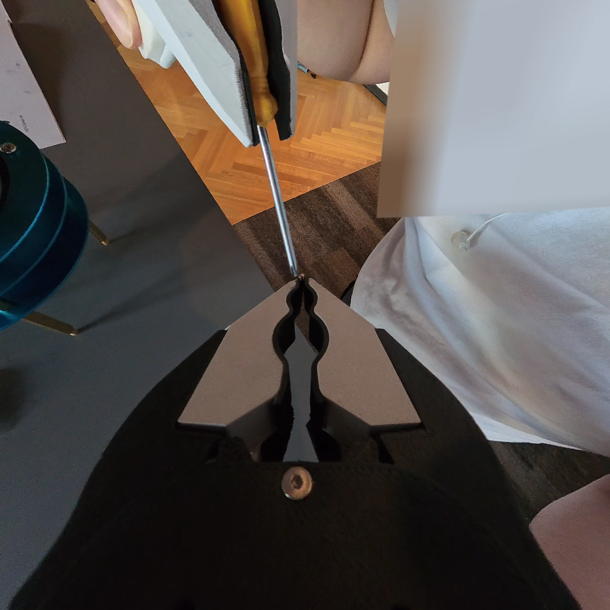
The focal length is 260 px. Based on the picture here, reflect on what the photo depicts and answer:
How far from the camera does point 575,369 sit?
0.160 metres

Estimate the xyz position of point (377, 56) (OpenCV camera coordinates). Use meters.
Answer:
(0.080, -0.272, 0.280)

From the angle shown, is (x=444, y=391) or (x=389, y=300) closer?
(x=444, y=391)

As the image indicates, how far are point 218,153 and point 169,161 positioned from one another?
1.923 m

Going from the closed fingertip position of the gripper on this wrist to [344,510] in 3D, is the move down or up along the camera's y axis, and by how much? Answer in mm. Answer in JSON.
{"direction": "down", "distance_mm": 52}

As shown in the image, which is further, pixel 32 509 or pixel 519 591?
pixel 32 509

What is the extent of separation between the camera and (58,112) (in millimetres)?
240

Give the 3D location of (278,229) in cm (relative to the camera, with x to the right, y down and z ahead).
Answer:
(-16.8, -48.0, 162.3)

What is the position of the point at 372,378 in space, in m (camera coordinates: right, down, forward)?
(0.020, 0.022, 0.076)

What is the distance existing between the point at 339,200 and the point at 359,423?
188.2 cm

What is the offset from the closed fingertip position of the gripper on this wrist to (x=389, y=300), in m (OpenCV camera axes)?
(0.099, 0.009, 0.147)

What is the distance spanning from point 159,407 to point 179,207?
0.192m

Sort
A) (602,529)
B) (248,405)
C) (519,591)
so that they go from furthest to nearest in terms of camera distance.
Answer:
(602,529)
(248,405)
(519,591)

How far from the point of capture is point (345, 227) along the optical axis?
1.697 metres

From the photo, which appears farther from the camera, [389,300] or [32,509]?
[389,300]

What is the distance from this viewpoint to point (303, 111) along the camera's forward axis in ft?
6.869

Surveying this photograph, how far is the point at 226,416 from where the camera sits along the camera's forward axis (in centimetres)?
6.6

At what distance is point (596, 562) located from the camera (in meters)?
0.149

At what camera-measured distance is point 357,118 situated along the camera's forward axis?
2133 mm

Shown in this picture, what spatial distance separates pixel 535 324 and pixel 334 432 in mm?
181

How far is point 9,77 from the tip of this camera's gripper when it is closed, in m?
0.355

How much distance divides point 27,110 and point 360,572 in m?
0.393

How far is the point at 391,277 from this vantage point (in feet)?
0.987

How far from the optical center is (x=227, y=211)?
1.643 meters

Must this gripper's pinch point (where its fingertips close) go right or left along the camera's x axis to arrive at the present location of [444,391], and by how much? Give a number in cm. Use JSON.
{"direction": "right", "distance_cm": 4.0}

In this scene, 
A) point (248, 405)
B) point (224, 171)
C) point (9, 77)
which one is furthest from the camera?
point (224, 171)

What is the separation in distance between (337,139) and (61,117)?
2.147 m
